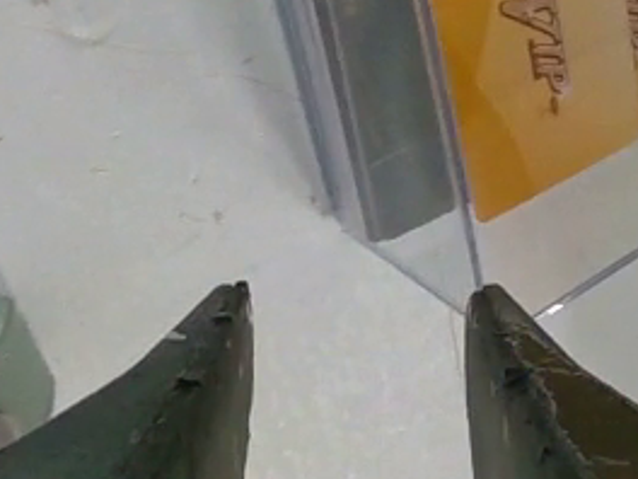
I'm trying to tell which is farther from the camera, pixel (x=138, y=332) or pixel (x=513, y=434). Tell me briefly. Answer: Pixel (x=138, y=332).
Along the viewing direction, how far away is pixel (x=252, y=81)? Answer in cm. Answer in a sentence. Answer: It's 23.8cm away.
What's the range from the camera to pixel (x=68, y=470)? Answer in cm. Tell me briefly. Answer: 8.5cm, roughly.
